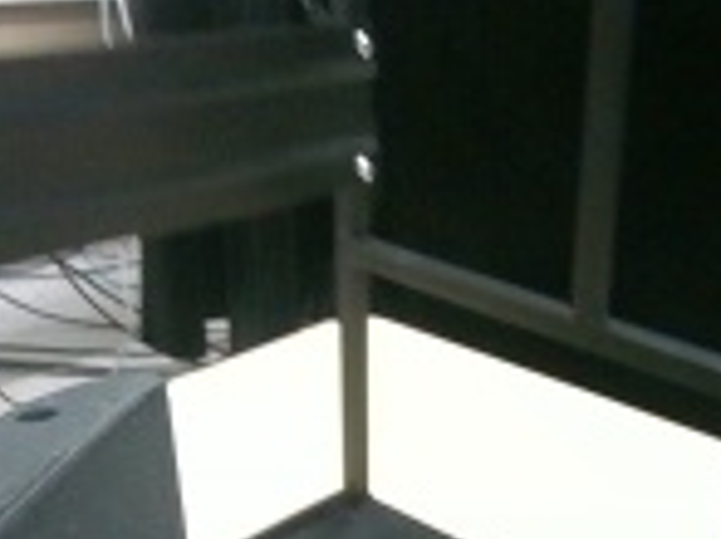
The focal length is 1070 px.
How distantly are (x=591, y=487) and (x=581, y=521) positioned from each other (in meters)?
0.031

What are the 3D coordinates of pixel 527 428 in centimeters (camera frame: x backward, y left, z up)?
(-56.9, -9.0, -8.6)

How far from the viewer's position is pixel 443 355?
26.03 inches

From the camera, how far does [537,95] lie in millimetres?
1295

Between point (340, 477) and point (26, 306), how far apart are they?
180.2cm

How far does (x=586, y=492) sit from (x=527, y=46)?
2.870ft

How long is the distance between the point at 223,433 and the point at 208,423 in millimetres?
15

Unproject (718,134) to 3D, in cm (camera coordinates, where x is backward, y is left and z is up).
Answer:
(-115.6, -40.1, 15.4)

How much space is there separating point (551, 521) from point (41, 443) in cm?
42.9

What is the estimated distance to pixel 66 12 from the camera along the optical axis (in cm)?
172.6

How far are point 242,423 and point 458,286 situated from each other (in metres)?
0.213

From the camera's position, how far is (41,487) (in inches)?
3.05

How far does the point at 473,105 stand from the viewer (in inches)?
53.35

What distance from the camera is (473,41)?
133.7 centimetres

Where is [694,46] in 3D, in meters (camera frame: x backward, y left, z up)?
(-1.160, -0.372, 0.252)

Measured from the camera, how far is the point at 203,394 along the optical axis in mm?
621

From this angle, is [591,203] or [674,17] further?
[674,17]

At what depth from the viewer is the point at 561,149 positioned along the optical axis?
128.5 cm

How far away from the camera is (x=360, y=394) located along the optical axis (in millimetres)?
483
